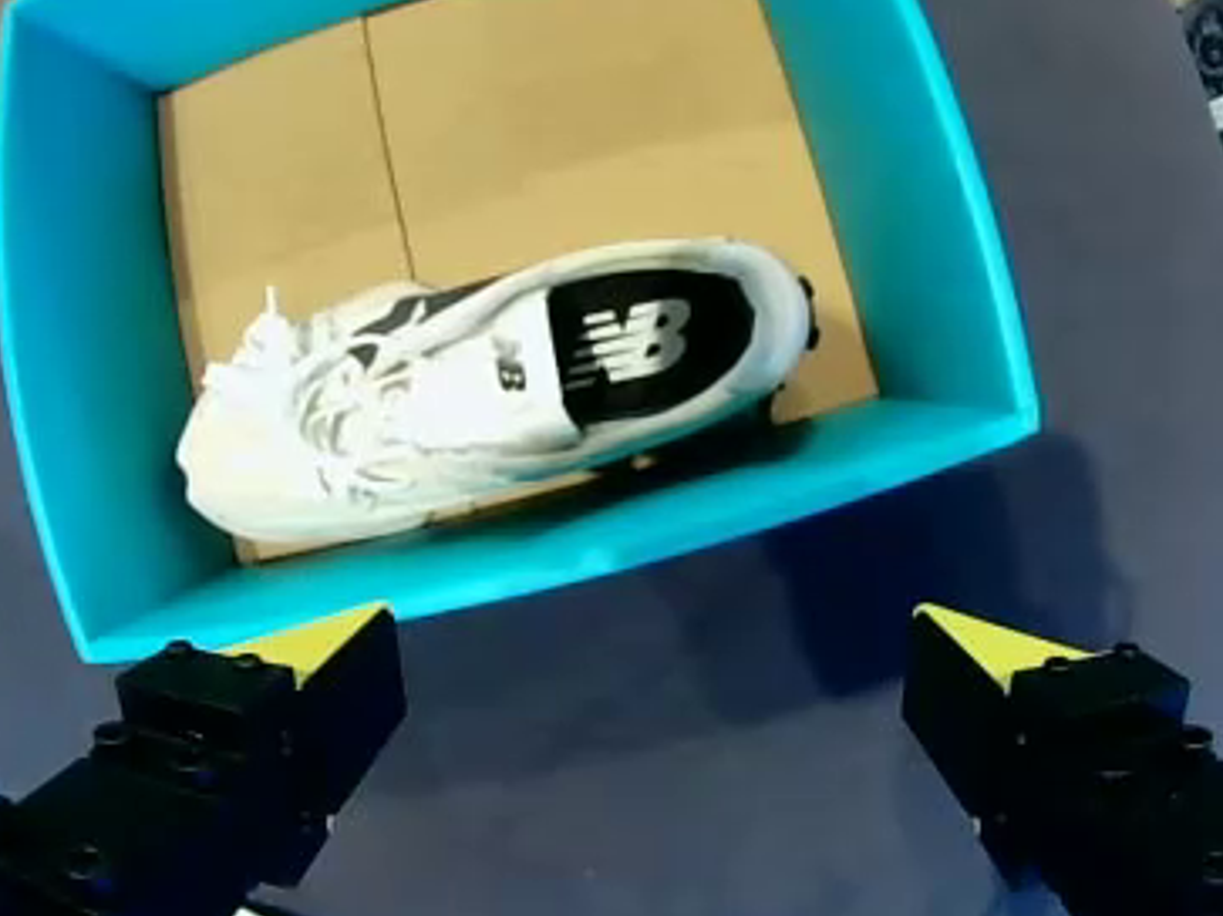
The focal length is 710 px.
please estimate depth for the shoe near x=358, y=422 About 9.7 inches from the camera.
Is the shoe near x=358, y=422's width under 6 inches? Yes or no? Yes
